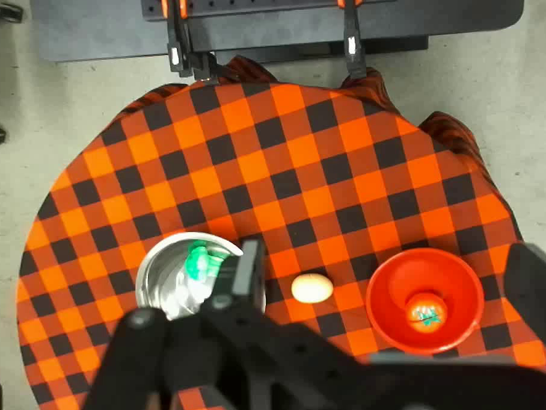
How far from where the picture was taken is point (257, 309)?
0.115 m

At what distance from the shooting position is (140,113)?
699 millimetres

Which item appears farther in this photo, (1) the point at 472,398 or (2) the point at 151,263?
(2) the point at 151,263

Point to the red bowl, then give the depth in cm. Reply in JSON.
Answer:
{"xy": [410, 274], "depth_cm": 66.7}

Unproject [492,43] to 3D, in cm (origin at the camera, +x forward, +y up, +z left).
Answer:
(123.7, 46.4, -63.0)

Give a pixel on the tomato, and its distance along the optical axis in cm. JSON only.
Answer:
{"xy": [426, 312], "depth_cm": 64.8}

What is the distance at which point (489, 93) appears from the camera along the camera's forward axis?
127.2 cm

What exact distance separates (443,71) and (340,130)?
80.9 cm

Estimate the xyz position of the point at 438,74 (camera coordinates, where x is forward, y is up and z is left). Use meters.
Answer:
(1.288, 0.388, -0.493)

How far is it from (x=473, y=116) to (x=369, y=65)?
348 mm

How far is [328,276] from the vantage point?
700mm

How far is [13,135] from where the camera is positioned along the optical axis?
161.3 cm

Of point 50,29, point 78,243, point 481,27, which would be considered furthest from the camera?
point 78,243

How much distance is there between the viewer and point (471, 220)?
0.634 meters

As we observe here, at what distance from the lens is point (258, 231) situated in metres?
0.706

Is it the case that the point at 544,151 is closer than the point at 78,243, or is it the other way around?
the point at 78,243

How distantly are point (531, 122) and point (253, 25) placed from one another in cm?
108.1

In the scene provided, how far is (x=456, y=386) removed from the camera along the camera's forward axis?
3.46 inches

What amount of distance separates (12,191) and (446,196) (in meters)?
1.584
